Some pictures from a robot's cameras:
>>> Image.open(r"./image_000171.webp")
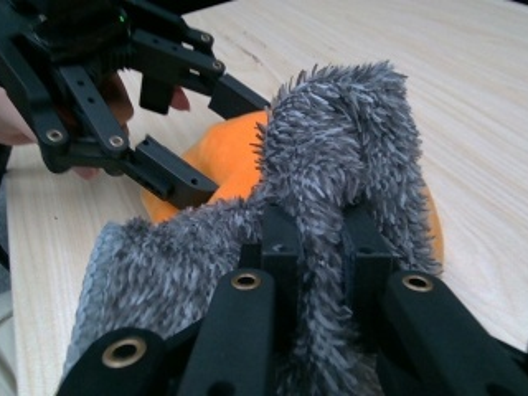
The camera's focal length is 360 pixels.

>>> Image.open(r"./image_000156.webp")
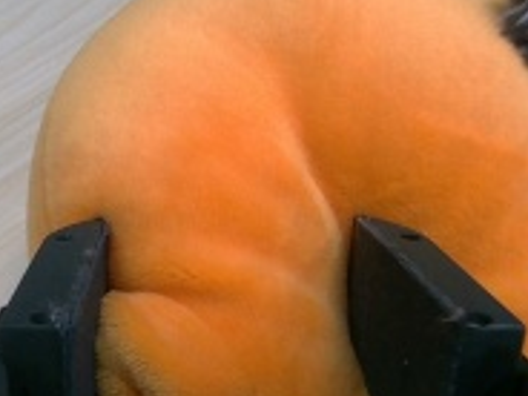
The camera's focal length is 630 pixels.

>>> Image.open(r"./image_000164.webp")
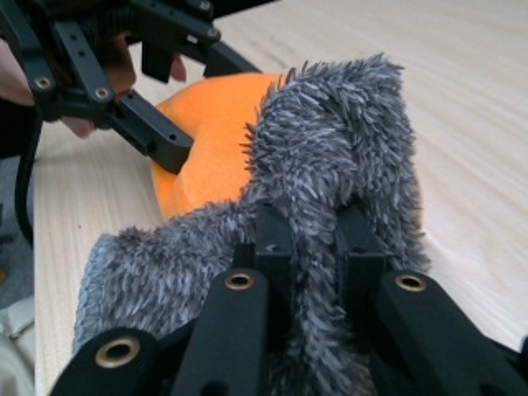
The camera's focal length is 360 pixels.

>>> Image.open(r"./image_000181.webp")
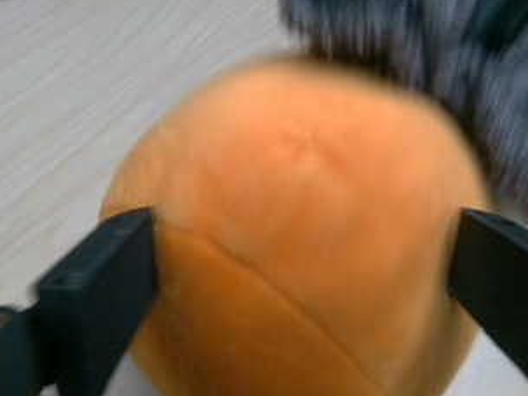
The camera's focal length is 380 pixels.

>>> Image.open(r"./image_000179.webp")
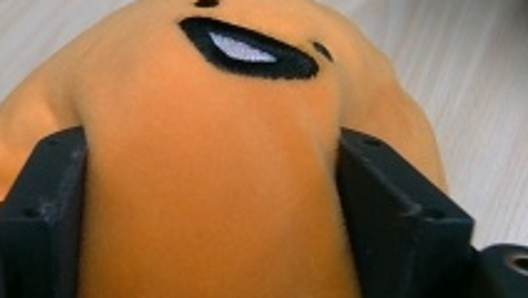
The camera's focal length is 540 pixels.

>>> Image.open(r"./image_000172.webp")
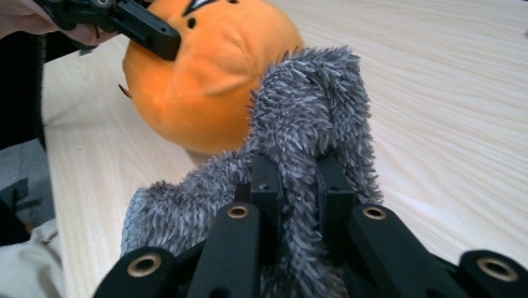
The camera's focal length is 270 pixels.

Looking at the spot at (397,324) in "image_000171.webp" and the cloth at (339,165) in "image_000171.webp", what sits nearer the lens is the spot at (397,324) in "image_000171.webp".
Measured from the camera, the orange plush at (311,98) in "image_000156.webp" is 10.9 centimeters away.
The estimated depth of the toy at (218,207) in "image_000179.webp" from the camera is 8.9 centimeters.
